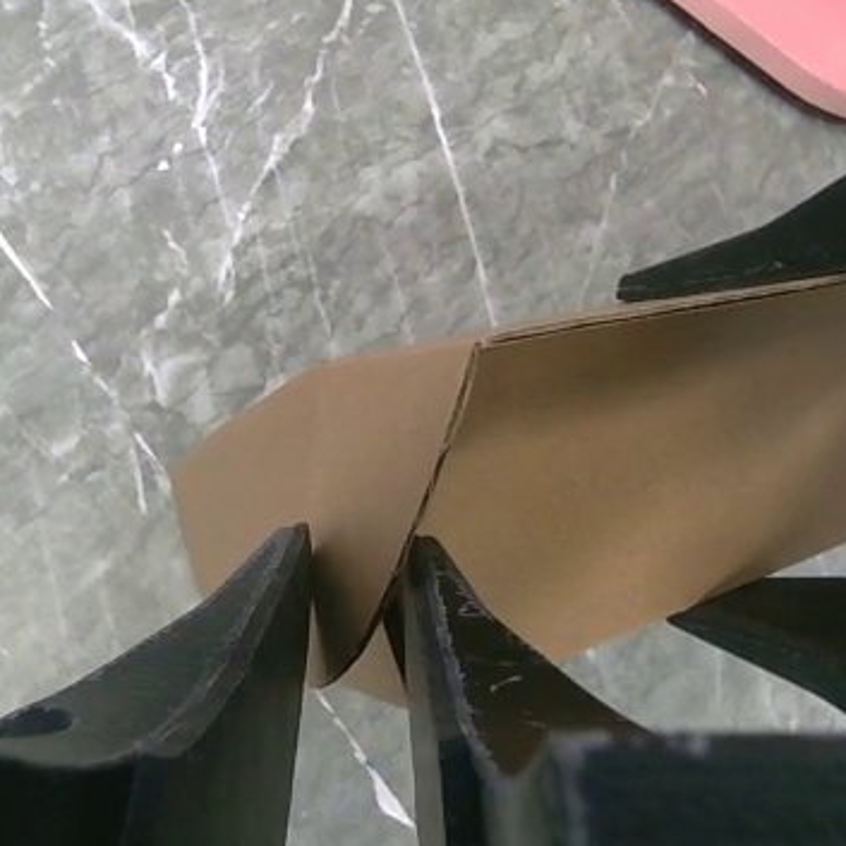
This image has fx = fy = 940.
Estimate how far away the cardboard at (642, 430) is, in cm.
18.4
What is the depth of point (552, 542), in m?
0.173
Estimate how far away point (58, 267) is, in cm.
34.4
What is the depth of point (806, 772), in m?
0.034
